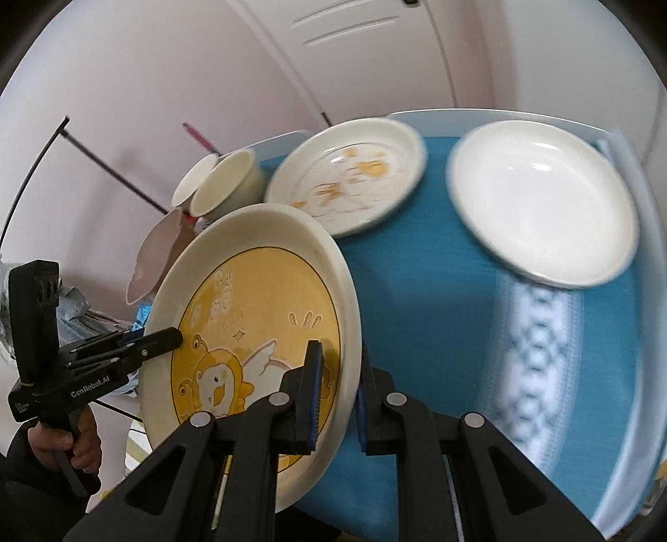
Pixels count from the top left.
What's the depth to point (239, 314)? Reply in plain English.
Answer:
The distance from the camera to point (239, 314) is 16.5 centimetres.
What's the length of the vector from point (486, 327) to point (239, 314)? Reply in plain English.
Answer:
Point (239, 314) lies at a distance from point (486, 327) of about 16.1 centimetres.
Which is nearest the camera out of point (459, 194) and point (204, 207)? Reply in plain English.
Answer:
Looking at point (459, 194) and point (204, 207), the camera sits closer to point (459, 194).
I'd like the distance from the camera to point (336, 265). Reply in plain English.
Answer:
The distance between the lens and point (336, 265) is 11.0 centimetres.
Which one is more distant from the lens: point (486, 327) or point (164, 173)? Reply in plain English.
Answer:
Of point (486, 327) and point (164, 173), the more distant from the viewpoint is point (164, 173).
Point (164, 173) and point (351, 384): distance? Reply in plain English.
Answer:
Point (351, 384) lies at a distance from point (164, 173) of about 86.8 centimetres.
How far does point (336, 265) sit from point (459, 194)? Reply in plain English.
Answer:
distance from point (459, 194) to point (336, 265) is roughly 11.2 centimetres
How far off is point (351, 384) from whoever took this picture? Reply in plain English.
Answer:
From the lens, point (351, 384) is about 8.9 centimetres away.
